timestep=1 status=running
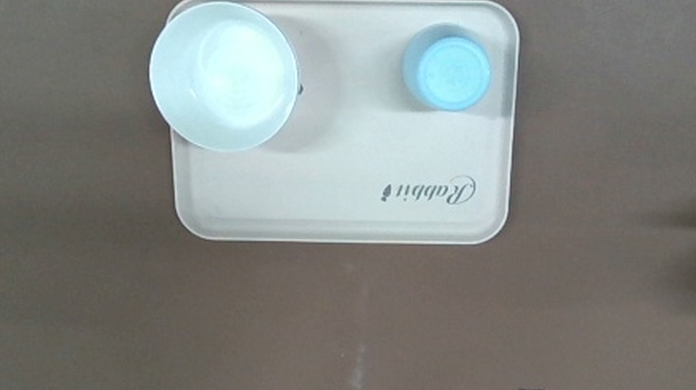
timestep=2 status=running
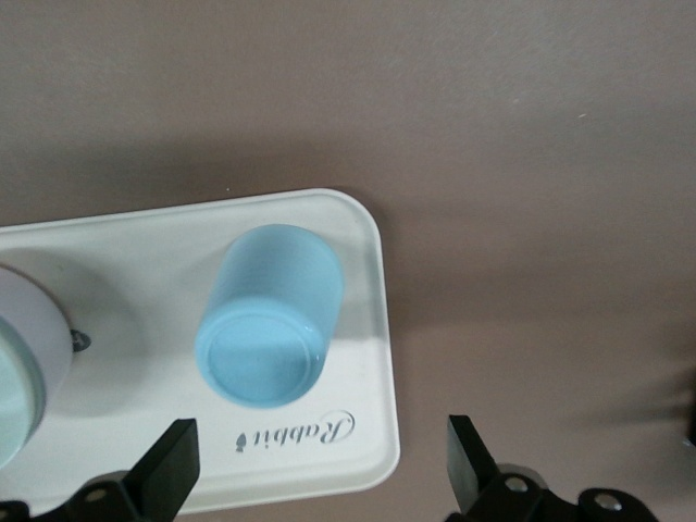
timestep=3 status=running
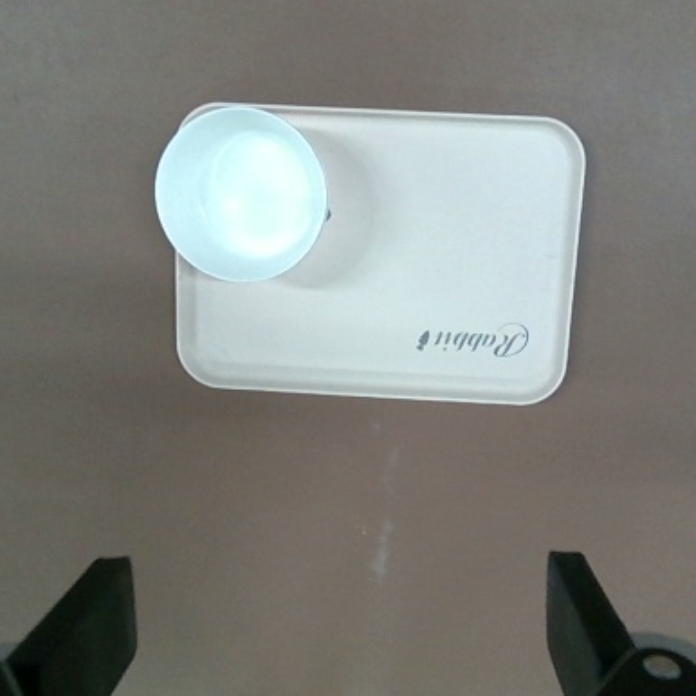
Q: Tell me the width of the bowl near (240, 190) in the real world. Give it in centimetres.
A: About 11.9 centimetres.
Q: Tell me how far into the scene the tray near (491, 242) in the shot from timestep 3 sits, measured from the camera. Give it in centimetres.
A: About 53.5 centimetres.
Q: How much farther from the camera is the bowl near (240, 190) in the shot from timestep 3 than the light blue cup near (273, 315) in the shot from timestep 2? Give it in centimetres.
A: 34.4 centimetres.
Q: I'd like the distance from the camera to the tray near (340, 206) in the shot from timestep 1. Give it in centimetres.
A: About 57.5 centimetres.
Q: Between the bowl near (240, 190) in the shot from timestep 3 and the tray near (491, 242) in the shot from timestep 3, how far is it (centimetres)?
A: About 19.3 centimetres.
